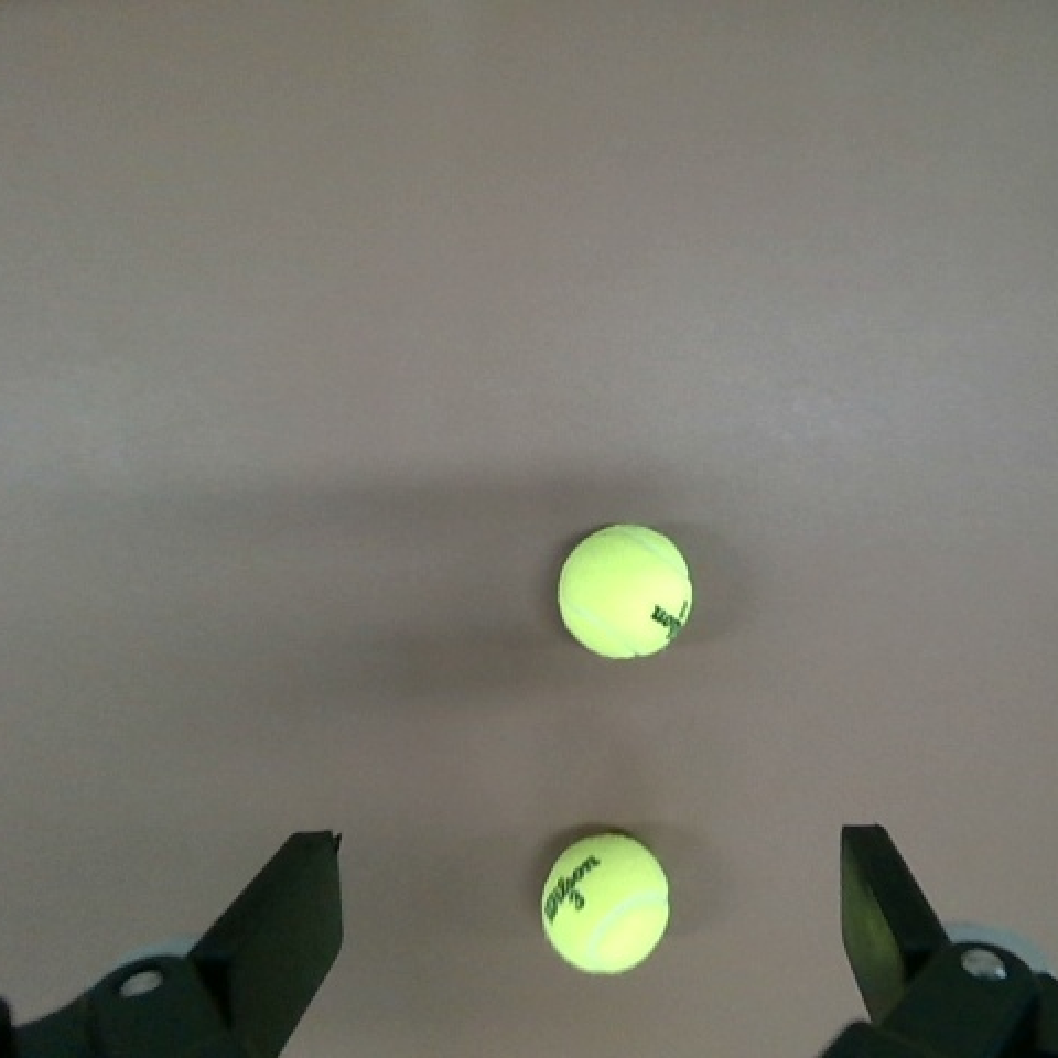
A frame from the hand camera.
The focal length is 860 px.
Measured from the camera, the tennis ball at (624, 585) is 42 centimetres away.
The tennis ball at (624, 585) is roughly 7 centimetres across.
